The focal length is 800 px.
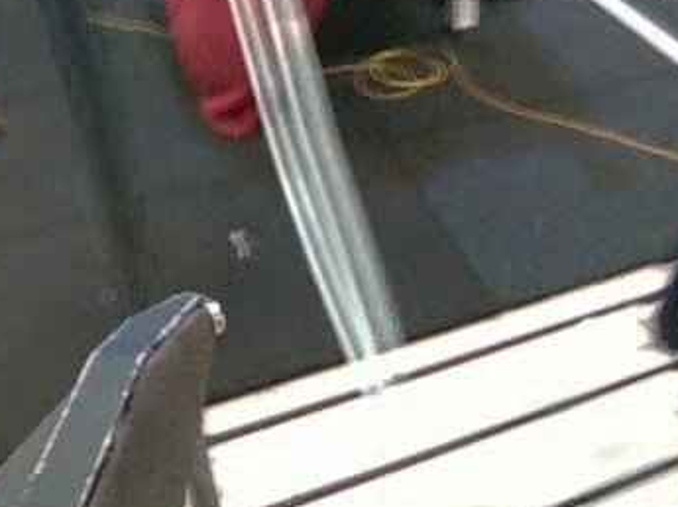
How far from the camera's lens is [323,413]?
0.936m

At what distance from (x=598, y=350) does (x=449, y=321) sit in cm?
19.0

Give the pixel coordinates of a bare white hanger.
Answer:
(283,85)

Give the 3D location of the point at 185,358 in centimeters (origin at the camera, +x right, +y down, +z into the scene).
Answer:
(-1.8, 1.2, 9.6)

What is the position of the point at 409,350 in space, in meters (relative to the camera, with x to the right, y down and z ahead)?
(0.089, 0.120, 0.999)

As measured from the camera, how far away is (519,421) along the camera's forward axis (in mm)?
918

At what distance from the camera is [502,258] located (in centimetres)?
110.6

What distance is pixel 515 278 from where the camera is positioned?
107.4 cm

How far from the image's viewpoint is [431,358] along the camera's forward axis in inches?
39.03

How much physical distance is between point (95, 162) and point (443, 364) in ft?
2.162

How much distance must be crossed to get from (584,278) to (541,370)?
17.5 cm

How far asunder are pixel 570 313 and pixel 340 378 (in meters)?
0.314

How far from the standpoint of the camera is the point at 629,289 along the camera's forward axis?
1.059m

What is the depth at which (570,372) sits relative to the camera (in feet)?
3.160

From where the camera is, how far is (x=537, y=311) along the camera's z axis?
1.034 metres
